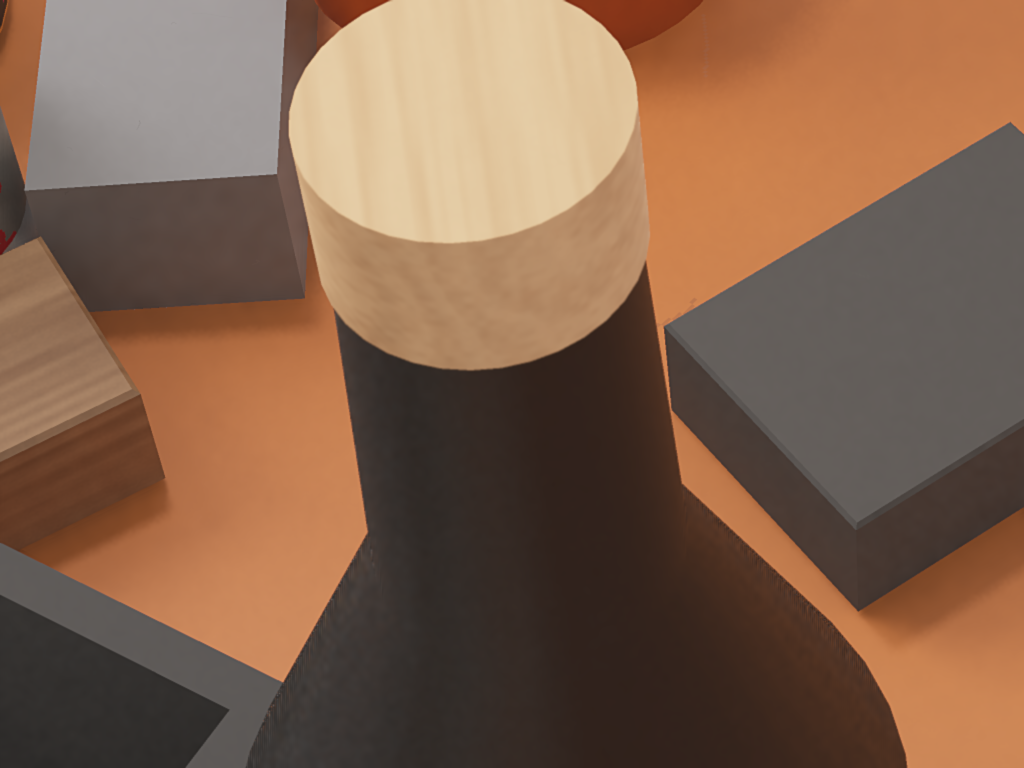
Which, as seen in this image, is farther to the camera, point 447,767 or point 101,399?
point 101,399

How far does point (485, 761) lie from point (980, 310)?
11.91 inches

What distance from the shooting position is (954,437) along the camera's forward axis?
60.1 centimetres

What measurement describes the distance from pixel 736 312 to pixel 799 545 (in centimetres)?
4.5

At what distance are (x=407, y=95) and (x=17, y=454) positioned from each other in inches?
13.46

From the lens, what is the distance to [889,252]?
0.629m

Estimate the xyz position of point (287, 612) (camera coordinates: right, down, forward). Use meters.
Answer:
(-0.042, 0.042, 0.625)

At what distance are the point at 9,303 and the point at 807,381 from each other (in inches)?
6.01

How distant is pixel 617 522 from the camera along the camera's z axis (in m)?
0.315

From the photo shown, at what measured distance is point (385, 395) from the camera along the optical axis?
0.988 feet

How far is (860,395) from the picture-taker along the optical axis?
0.609m

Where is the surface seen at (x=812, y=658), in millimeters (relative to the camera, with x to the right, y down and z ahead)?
(32, 29, 359)

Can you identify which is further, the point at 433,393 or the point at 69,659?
the point at 69,659

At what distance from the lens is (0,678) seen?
56.8 cm

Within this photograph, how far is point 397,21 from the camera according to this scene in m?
0.295

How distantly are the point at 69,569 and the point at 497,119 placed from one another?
0.363 m

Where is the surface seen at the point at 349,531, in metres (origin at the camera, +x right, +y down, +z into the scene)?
(-0.031, 0.028, 0.635)

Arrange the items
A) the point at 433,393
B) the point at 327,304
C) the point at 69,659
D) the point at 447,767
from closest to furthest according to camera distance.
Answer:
the point at 433,393, the point at 447,767, the point at 69,659, the point at 327,304

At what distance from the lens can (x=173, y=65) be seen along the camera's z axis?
26.07 inches

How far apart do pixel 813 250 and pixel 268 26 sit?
0.120 metres

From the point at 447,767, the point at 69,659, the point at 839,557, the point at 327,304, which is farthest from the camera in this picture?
the point at 327,304

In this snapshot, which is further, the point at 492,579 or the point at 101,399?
the point at 101,399

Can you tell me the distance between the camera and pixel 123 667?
0.534 m
